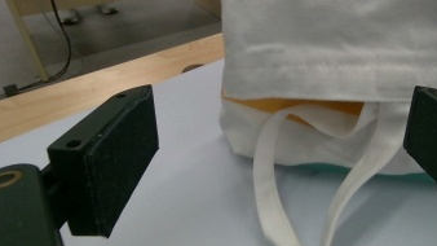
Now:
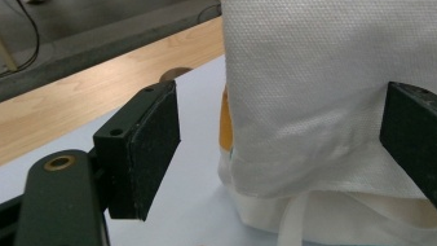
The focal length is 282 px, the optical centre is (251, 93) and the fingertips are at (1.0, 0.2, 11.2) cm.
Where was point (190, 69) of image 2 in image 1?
[201, 65]
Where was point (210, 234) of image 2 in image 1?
[206, 174]
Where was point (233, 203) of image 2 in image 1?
[228, 143]
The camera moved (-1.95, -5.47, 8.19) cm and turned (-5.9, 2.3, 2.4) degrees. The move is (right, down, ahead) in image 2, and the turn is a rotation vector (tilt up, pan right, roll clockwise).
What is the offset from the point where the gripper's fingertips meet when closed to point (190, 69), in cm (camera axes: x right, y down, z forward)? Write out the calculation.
Match in image 1: (201, 65)
Lens distortion: small
Corrected for the turn = (201, 65) rotated by (5.9, -2.3, -2.4) degrees = (187, 37)
Shift in y = 37 − 69 = -32 px
Pixels from centre = 37 − 93 = -56 px
Depth = (focal length × move down − pixels from centre × move ahead) ÷ shift = (282 × (-5.47) − (-56) × 8.19) ÷ (-32) = (-1542.54 − (-458.64)) ÷ (-32) = -1083.9 ÷ (-32) = 33.9 cm
Right of the camera = (x − centre x) × depth ÷ focal length = (190 − 251) × 33.9 ÷ 282 = -7.3 cm
Down from the camera = (y − centre y) × depth ÷ focal length = (69 − 93) × 33.9 ÷ 282 = -2.9 cm
From the fingertips = (right, down, depth) − fingertips = (-7.3, -2.9, 33.9) − (1.0, 0.2, 11.2) = (-8.3, -3.1, 22.7) cm
Would closing now pinch that exact spot? no
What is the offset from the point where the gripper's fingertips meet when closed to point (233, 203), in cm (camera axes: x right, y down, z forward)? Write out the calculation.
Match in image 1: (228, 143)
Lens distortion: small
Corrected for the turn = (228, 143) rotated by (5.9, -2.3, -2.4) degrees = (218, 115)
Shift in y = 115 − 203 = -88 px
Pixels from centre = 115 − 93 = 22 px
Depth = (focal length × move down − pixels from centre × move ahead) ÷ shift = (282 × (-5.47) − 22 × 8.19) ÷ (-88) = (-1542.54 − 180.18) ÷ (-88) = -1722.72 ÷ (-88) = 19.6 cm
Right of the camera = (x − centre x) × depth ÷ focal length = (233 − 251) × 19.6 ÷ 282 = -1.3 cm
Down from the camera = (y − centre y) × depth ÷ focal length = (203 − 93) × 19.6 ÷ 282 = 7.6 cm
From the fingertips = (right, down, depth) − fingertips = (-1.3, 7.6, 19.6) − (1.0, 0.2, 11.2) = (-2.3, 7.4, 8.4) cm
Would closing now pinch that exact spot? no
